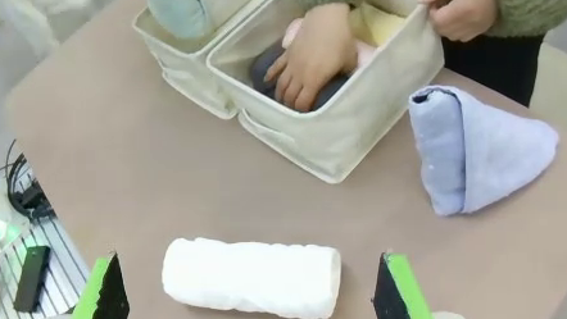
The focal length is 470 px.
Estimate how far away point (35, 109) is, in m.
1.006
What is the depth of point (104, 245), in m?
0.697
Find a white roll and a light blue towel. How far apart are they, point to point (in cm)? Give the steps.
White roll: at (289, 282), depth ≈ 47.5 cm
Light blue towel: at (484, 151), depth ≈ 44.8 cm
Difference across the image ≈ 24.9 cm
Depth difference = 47.5 − 44.8 = 2.7 cm
Straight-line distance = √(difference across the image² + depth difference²) = √(24.9² + 2.7²) = 25.0 cm
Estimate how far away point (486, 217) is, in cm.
50.7
